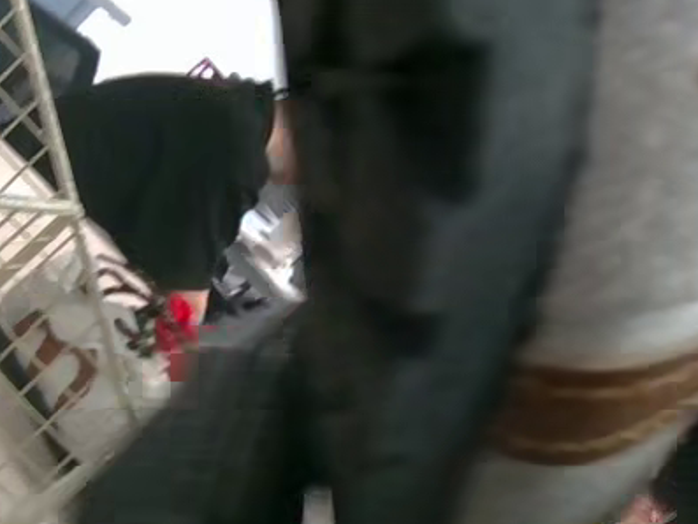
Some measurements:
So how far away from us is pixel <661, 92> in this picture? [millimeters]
52 mm
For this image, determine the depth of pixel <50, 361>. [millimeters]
392 mm
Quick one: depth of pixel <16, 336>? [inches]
15.8 in
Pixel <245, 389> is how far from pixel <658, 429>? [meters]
0.039 m
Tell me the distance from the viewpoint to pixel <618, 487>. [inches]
2.5 in
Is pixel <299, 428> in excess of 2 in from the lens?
yes
